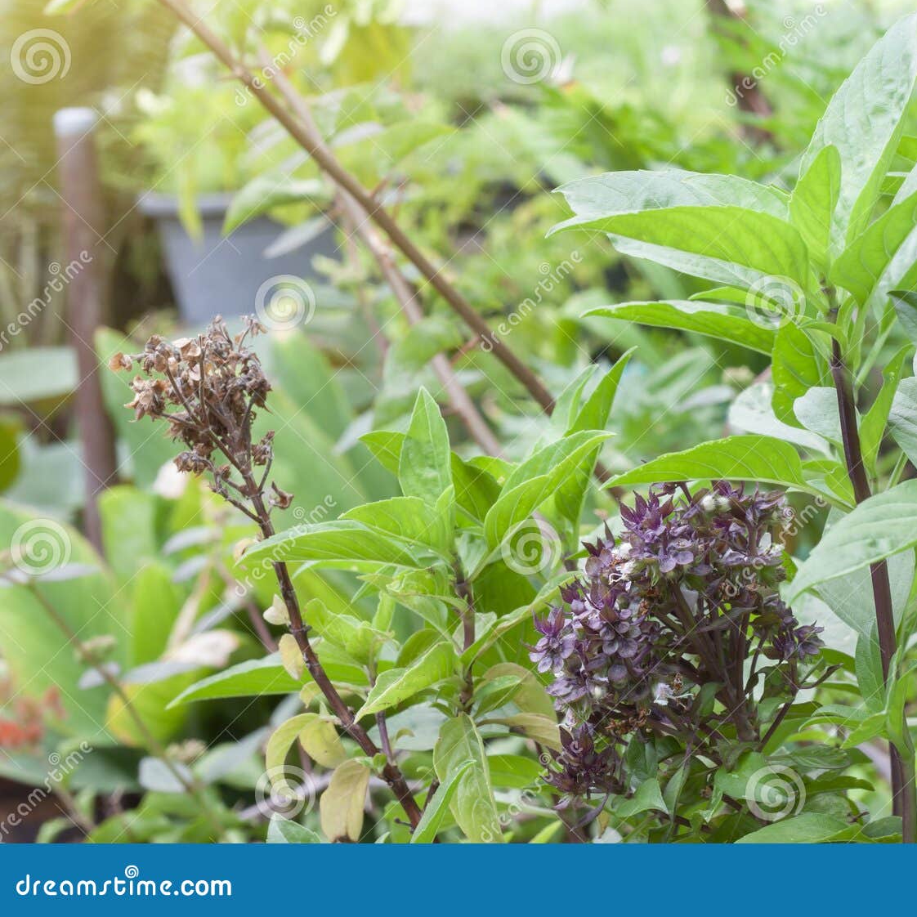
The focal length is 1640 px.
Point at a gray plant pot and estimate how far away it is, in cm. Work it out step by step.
Location: (226, 258)
Endpoints: (163, 250), (337, 256)
Apparent span = sqrt((337 - 163)^2 + (256 - 250)^2) = 174 px
Actual span: about 21.4 cm
Depth = focal length * actual span / apparent span = 1640 * 21.4 / 174 = 201.7 cm
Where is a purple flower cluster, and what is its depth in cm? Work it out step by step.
Location: (668, 627)
Endpoints: (548, 781), (776, 494)
Apparent span = sqrt((776 - 548)^2 + (781 - 494)^2) = 367 px
Actual span: about 11.0 cm
Depth = focal length * actual span / apparent span = 1640 * 11.0 / 367 = 49.2 cm
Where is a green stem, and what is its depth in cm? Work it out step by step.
Location: (878, 590)
Endpoints: (838, 343), (913, 841)
Apparent span = sqrt((913 - 838)^2 + (841 - 343)^2) = 504 px
Actual span: about 15.2 cm
Depth = focal length * actual span / apparent span = 1640 * 15.2 / 504 = 49.5 cm
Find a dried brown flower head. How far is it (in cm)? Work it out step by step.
Location: (211, 409)
Endpoints: (163, 337), (263, 516)
Apparent span = sqrt((263 - 163)^2 + (516 - 337)^2) = 205 px
Actual span: about 6.4 cm
Depth = focal length * actual span / apparent span = 1640 * 6.4 / 205 = 51.2 cm
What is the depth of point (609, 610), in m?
0.48
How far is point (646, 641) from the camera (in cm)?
48.3
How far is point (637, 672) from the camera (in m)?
0.48
